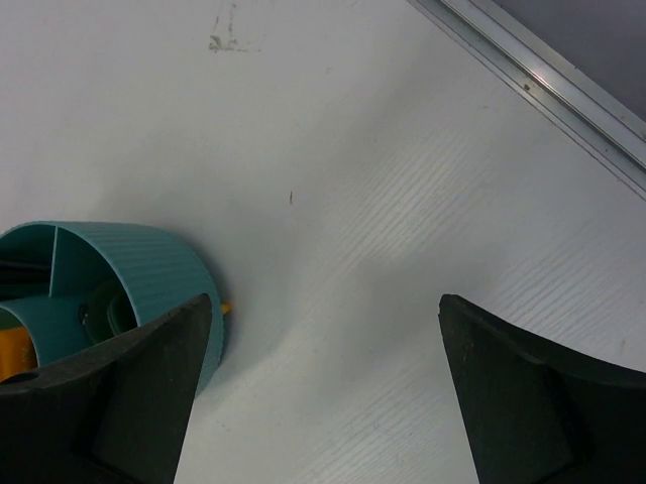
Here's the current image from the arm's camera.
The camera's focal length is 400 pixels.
Between the point at (150, 305) and the point at (336, 342), the one that lies farther from the camera is the point at (336, 342).
The camera sees the dark green disc near (103, 306) at a depth of 23.8 cm.
The estimated depth of the container near (152, 273) from the camera is 22.7 cm.
Along the camera's viewing axis, the point at (271, 198) is 28.0 cm out.
The camera's distance to the point at (27, 281) comes out to 25.6 cm.
The camera is separated from the point at (252, 65) by 28.1 cm.
